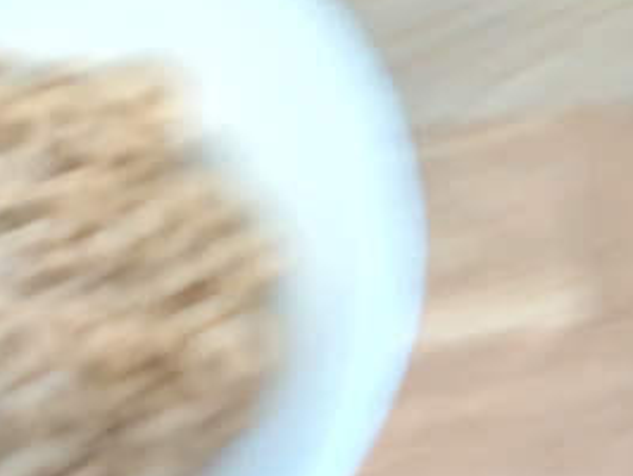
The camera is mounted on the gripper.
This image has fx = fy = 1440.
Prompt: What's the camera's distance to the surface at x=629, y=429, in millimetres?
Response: Approximately 323 mm.

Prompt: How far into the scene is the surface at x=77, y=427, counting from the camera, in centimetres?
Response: Roughly 29.9 cm.

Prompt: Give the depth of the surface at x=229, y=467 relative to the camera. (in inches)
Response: Depth: 11.8 in.

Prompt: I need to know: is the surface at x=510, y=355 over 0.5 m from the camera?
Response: no

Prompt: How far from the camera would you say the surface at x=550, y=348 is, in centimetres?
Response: 32.3 cm.

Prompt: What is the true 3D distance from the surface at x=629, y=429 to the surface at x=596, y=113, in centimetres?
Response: 7.1 cm or so.

